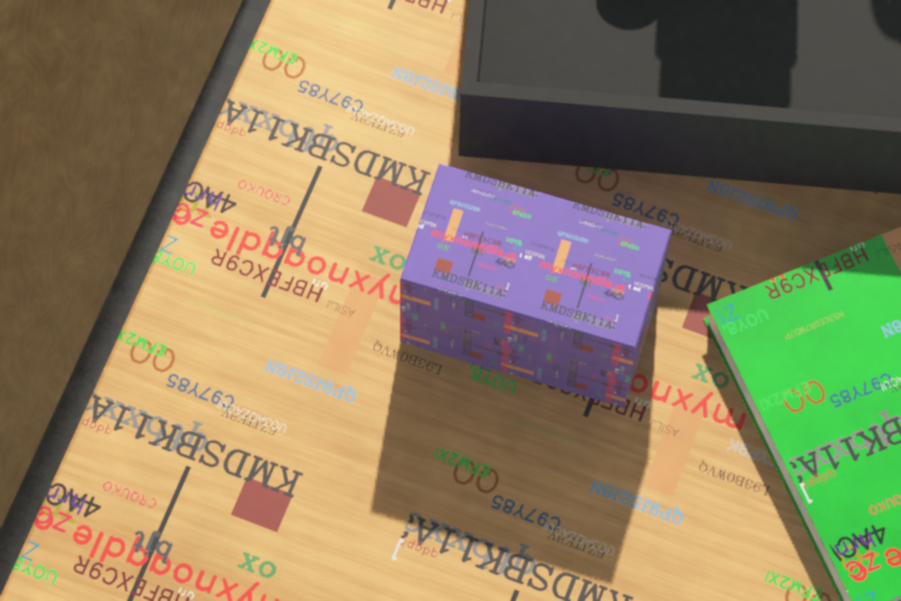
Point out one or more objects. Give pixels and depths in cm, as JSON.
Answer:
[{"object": "box", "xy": [531, 285], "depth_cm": 147.4}]

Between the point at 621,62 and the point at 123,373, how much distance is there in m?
0.301

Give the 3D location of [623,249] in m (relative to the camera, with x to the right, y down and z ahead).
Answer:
(0.082, -0.024, 1.481)

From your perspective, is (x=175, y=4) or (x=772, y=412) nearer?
(x=772, y=412)

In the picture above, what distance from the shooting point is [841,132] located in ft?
4.999

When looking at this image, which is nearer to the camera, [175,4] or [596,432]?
[596,432]

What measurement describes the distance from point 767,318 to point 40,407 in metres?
0.796

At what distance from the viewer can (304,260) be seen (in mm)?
1569

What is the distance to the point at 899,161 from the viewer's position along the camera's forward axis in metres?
1.548

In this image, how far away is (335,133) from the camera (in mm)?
1594

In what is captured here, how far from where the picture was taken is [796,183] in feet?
5.201

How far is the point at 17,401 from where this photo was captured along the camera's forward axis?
2.127 m

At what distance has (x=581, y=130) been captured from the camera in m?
1.549

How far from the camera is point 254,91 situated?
5.256 feet

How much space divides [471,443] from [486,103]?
16.6 centimetres

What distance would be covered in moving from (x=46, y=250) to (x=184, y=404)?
541mm

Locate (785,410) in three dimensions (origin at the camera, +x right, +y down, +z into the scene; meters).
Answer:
(0.162, 0.054, 1.522)
